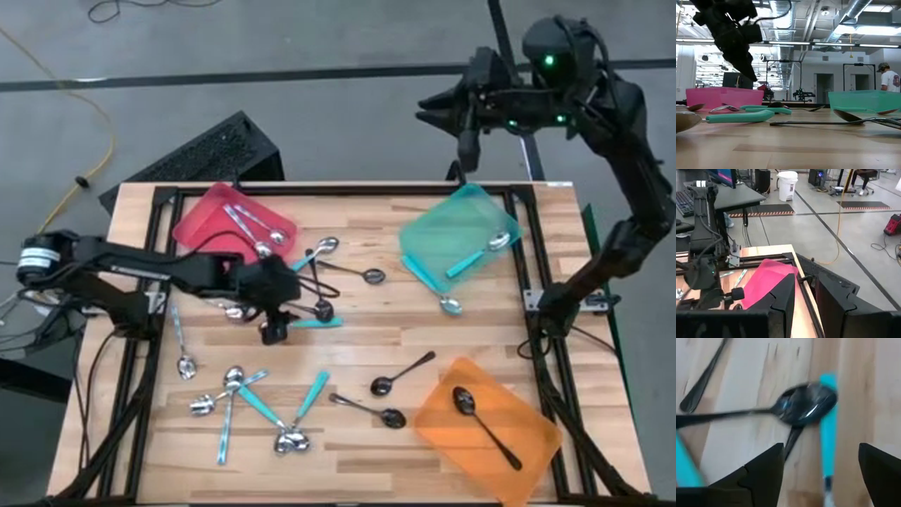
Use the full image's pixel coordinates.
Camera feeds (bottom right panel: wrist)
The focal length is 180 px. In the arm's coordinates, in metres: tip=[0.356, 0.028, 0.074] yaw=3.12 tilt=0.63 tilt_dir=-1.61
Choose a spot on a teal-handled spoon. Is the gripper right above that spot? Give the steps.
Teal-handled spoon: pixel (827, 437)
Spot straight below the gripper: (814, 460)
Offset right in the image ≈ 0.013 m
Offset up in the image ≈ 0.021 m
Image right, in the arm's axes = (cos(yaw), sin(yaw)) = (cos(3.12), sin(3.12)) = (-1.000, 0.022)
Image up, in the arm's axes = (-sin(yaw), cos(yaw)) = (-0.022, -1.000)
Move = offset right × image right + offset up × image up = 0.013 × (-1.000, 0.022) + 0.021 × (-0.022, -1.000) = (-0.013, -0.021) m
New position = tip + move = (0.356, 0.028) + (-0.013, -0.021) = (0.343, 0.007) m
Length of the move = √((-0.013)² + (-0.021)²) = 0.025 m
Lined up (within 0.02 m)? 0.025 ≥ 0.02, so no
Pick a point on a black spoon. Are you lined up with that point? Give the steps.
Black spoon: pixel (799, 405)
Spot straight below the gripper: (814, 460)
Offset right in the image ≈ -0.016 m
Offset up in the image ≈ 0.051 m
Image right, in the arm's axes = (cos(yaw), sin(yaw)) = (cos(3.12), sin(3.12)) = (-1.000, 0.022)
Image up, in the arm's axes = (-sin(yaw), cos(yaw)) = (-0.022, -1.000)
Move = offset right × image right + offset up × image up = -0.016 × (-1.000, 0.022) + 0.051 × (-0.022, -1.000) = (0.015, -0.051) m
New position = tip + move = (0.356, 0.028) + (0.015, -0.051) = (0.371, -0.023) m
Length of the move = √(0.015² + (-0.051)²) = 0.053 m
Lined up (within 0.02 m)? 0.053 ≥ 0.02, so no
